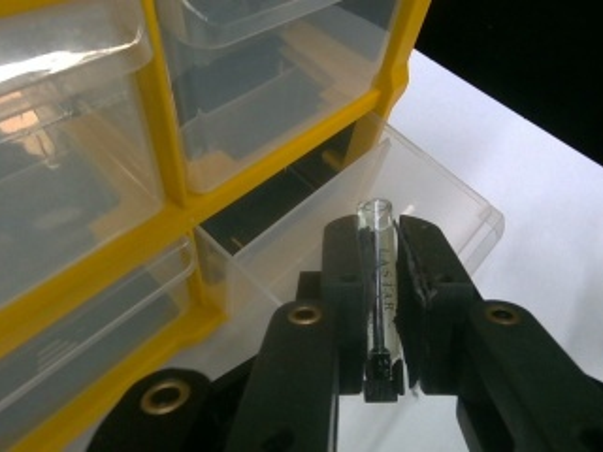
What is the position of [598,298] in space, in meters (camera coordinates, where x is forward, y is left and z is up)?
(0.302, -0.235, -0.058)

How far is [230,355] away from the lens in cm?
24.7

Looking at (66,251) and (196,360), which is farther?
(196,360)

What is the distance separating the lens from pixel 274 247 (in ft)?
0.620

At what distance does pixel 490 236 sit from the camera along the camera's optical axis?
0.644ft

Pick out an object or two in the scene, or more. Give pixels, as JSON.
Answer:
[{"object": "small glass vial", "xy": [377, 283]}]

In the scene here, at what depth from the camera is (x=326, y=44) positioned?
0.524 feet

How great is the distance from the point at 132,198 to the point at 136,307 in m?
0.044

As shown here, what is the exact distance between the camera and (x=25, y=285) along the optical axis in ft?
0.435

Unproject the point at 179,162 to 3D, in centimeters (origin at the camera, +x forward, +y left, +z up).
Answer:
(14.0, 4.0, 2.1)

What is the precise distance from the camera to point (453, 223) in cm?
22.5

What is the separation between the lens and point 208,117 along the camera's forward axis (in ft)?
0.439

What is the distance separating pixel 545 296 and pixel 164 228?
0.281m

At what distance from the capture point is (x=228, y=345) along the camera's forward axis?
250mm

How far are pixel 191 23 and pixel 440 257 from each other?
80 millimetres

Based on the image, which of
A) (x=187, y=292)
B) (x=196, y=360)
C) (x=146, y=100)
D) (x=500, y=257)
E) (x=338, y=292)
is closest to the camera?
(x=338, y=292)

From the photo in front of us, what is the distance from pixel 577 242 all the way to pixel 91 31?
37.4cm
